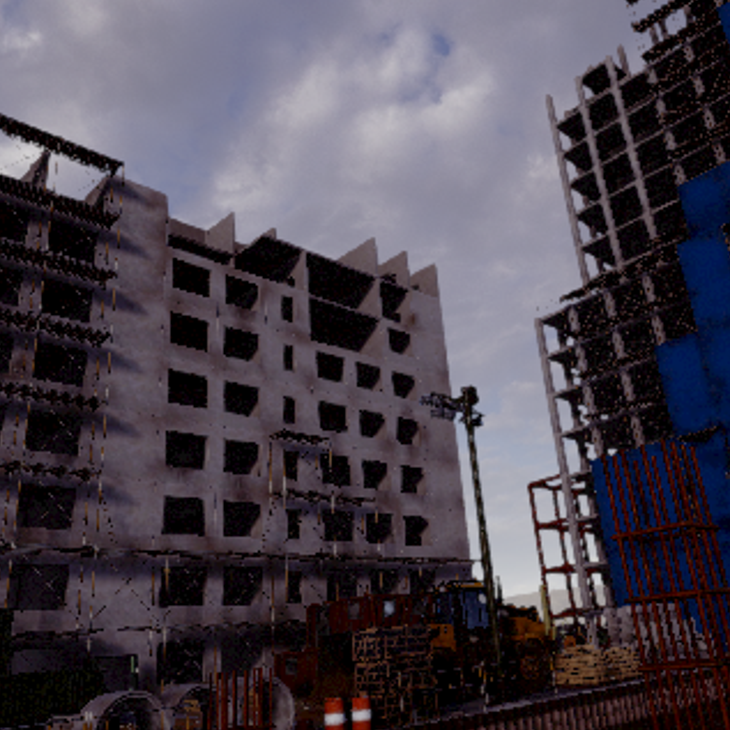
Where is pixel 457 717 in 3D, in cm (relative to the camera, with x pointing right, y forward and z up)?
(291, 2308, -1092)

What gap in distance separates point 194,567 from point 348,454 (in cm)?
1349

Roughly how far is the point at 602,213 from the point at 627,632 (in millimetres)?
53834

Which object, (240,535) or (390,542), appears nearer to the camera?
(240,535)

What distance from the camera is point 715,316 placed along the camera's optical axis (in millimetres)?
57748

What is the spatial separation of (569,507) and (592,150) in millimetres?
37903

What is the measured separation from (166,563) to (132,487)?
16.2 ft

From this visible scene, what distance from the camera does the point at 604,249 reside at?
7677 centimetres

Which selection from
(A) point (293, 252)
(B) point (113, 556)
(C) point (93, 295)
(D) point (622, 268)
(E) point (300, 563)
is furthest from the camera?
(D) point (622, 268)

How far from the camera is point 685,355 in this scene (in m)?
59.0

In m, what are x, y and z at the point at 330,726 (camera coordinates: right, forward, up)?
(-0.89, 20.50, -9.84)

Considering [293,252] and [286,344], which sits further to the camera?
[293,252]

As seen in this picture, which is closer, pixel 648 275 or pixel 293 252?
pixel 293 252

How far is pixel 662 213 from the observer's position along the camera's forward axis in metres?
70.5

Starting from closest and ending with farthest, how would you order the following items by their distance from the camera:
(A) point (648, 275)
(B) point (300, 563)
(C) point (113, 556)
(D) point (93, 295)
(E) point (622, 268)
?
(C) point (113, 556), (D) point (93, 295), (B) point (300, 563), (A) point (648, 275), (E) point (622, 268)

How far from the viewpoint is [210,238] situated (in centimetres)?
6282

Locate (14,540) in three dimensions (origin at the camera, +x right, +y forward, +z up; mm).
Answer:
(-17406, 38322, -8708)

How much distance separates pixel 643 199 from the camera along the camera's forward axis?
71183 millimetres

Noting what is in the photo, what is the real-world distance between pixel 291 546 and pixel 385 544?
342 inches

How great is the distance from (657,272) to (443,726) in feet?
174

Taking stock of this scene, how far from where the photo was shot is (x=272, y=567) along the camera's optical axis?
47.9 metres

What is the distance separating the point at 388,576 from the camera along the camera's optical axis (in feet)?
185

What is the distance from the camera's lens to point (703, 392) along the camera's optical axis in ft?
188
